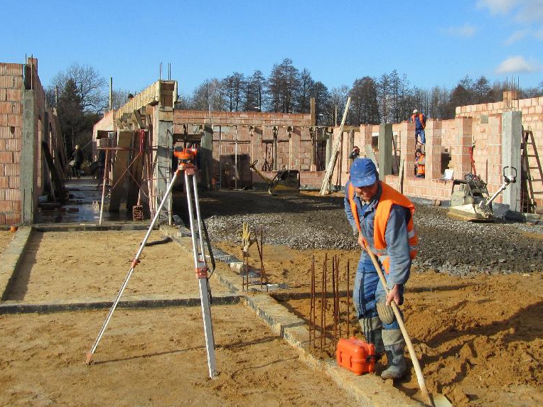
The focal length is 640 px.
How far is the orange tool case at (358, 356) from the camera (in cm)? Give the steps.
Edge pixels: (335, 356), (375, 356)
Actual size ~ 28.8 cm
Size in pixels = 375 - 335 = 40 px
Distance from the camera = focal length * actual size / size in pixels = 640 * 28.8 / 40 = 460.8 cm
